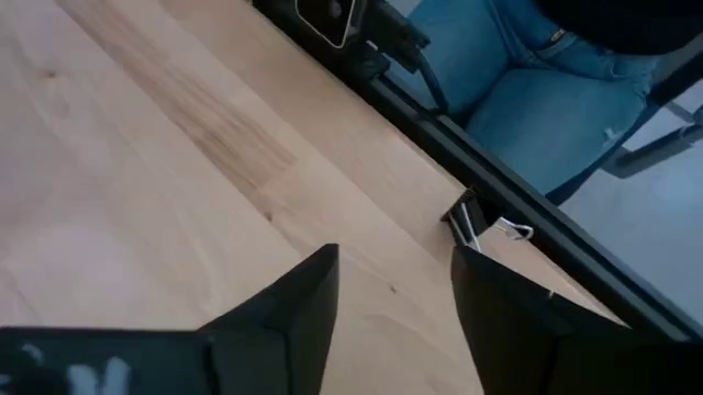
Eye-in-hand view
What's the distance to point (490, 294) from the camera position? around 7.9 cm
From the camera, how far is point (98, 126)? around 18.3 cm
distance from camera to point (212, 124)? around 19.4 cm
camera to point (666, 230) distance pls around 94.2 cm
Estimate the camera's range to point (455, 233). around 18.5 cm
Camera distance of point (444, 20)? around 41.8 cm
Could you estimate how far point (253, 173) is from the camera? around 18.4 cm
